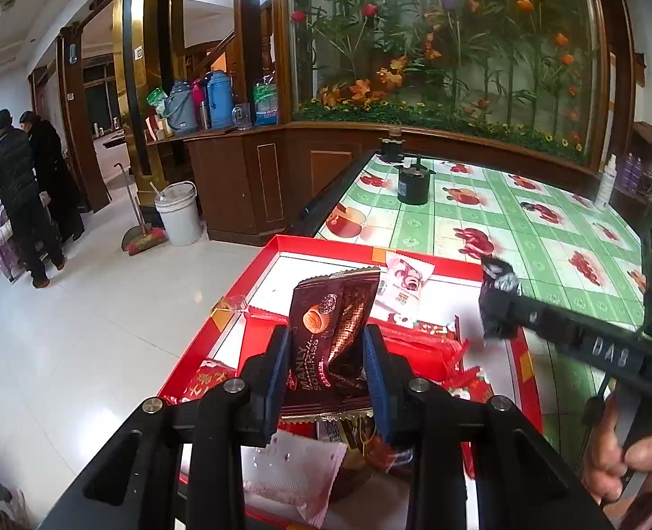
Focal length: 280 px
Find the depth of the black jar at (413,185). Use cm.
Approx. 45.0 cm
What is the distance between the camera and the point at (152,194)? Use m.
Approx. 1.818 m
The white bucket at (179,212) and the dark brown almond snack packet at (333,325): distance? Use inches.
Approx. 74.1 in
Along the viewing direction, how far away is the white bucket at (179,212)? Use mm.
Approx. 1676 mm
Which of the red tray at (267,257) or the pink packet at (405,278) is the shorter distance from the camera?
The pink packet
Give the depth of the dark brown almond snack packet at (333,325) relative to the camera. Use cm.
Approx. 12.1 cm
